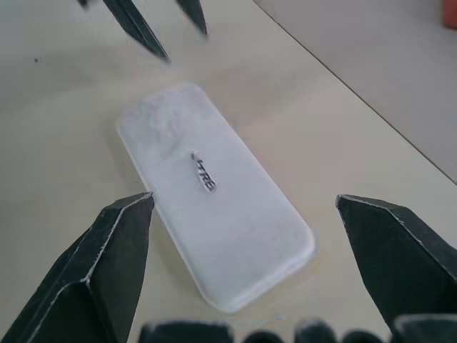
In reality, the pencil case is 9.5 centimeters wide.
